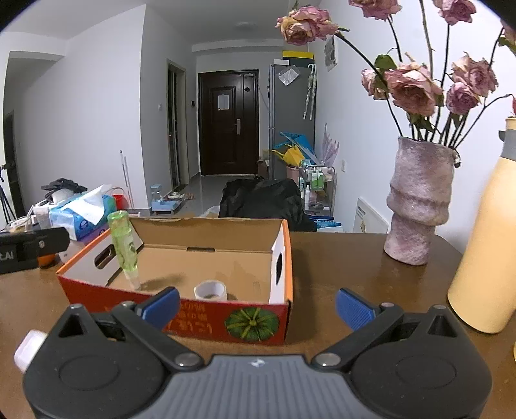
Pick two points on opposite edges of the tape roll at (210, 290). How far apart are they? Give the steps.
True size ≈ 4.6 cm
Opposite edges: (193, 290), (226, 290)
Apparent size = 226 − 193 = 33 px
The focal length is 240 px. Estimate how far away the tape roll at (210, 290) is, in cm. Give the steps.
Depth = focal length × true size / apparent size = 240 × 4.6 / 33 = 33.5 cm
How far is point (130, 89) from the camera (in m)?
2.016
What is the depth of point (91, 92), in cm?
195.9
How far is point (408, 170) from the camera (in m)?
0.351
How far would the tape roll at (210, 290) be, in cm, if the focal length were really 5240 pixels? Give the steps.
Depth = focal length × true size / apparent size = 5240 × 4.6 / 33 = 730.4 cm
